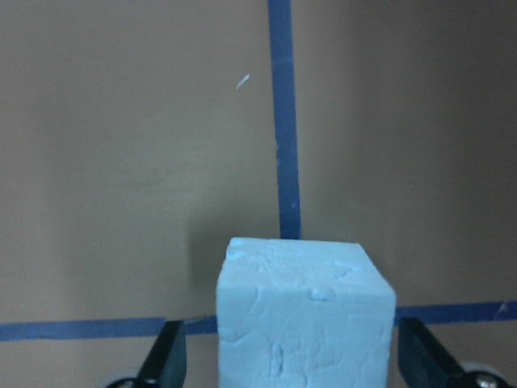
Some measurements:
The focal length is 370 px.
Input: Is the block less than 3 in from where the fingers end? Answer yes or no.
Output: yes
